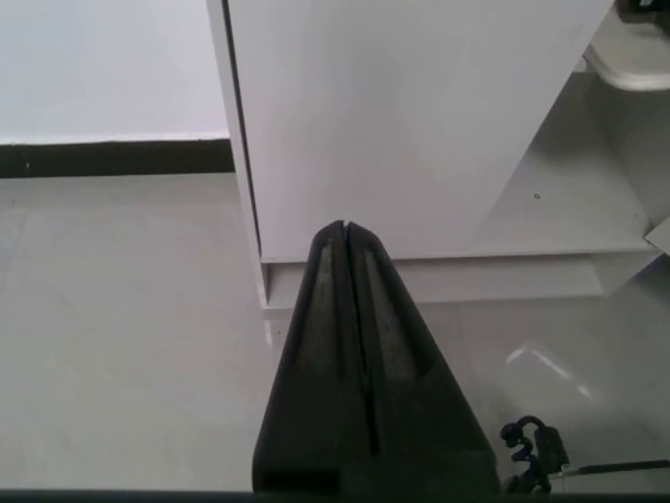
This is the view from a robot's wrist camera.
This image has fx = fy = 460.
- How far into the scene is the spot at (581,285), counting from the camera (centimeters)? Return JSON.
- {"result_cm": 67.0}
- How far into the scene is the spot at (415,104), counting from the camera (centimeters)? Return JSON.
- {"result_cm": 35.5}
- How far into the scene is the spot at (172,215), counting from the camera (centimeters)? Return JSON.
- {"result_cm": 70.7}
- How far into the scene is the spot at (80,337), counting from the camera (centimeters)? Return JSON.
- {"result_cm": 59.5}
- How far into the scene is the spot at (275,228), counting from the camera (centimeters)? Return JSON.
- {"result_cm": 46.8}
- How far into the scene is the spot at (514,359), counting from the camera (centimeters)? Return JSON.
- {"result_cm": 62.8}
